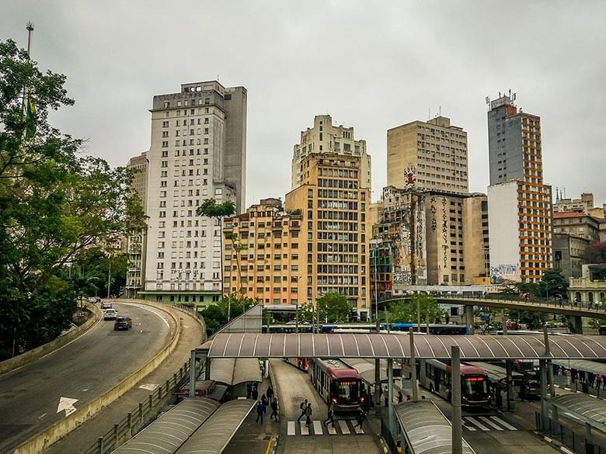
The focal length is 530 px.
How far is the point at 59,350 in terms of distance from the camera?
51.7 meters

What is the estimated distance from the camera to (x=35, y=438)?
24.7 m

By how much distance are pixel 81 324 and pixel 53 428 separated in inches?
1634

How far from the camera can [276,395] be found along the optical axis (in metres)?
44.5

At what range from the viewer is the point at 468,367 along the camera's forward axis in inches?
1500

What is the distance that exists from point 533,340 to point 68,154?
32862mm

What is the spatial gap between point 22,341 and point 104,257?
12.1 metres

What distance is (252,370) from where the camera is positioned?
135 feet

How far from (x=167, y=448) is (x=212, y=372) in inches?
683

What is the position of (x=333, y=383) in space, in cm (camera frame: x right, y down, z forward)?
(210, 1073, 3628)

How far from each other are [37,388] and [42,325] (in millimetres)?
16071

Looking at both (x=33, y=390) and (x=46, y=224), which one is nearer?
(x=46, y=224)

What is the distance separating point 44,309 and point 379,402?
31428 mm

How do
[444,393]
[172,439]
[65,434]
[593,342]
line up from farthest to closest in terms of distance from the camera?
[444,393] → [593,342] → [65,434] → [172,439]

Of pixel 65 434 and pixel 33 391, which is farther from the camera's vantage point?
pixel 33 391

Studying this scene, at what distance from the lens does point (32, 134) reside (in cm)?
3031

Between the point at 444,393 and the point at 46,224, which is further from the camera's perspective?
the point at 444,393

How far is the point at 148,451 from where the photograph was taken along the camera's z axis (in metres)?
20.9

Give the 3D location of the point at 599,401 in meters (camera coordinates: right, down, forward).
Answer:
(16.14, 9.52, 28.91)

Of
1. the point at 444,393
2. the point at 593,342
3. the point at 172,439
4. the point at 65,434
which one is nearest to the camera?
the point at 172,439

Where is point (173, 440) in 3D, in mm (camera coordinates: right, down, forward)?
(-5533, 9139, 22703)

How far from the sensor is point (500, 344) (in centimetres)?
3375

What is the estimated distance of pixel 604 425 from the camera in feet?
82.5
